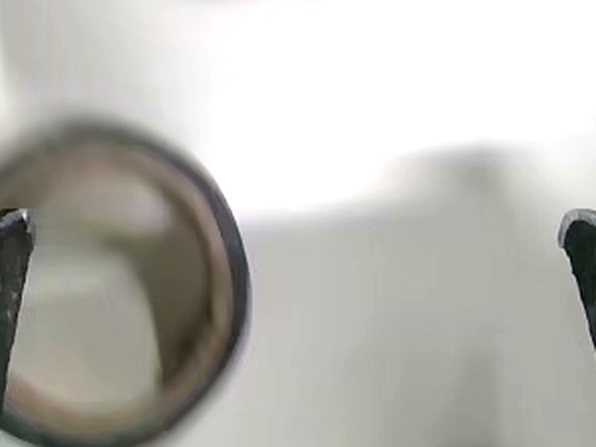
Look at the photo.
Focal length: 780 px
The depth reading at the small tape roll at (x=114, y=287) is 10.2 centimetres.
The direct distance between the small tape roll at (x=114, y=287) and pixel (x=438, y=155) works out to 4.9 centimetres.
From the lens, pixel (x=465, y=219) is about 11.4 centimetres away.
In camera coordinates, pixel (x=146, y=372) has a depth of 10.2 centimetres.
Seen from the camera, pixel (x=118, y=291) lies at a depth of 10.2 centimetres.
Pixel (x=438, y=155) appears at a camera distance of 11.4 centimetres.
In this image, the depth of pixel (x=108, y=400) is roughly 10.0 centimetres.
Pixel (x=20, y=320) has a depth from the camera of 10.0 centimetres.
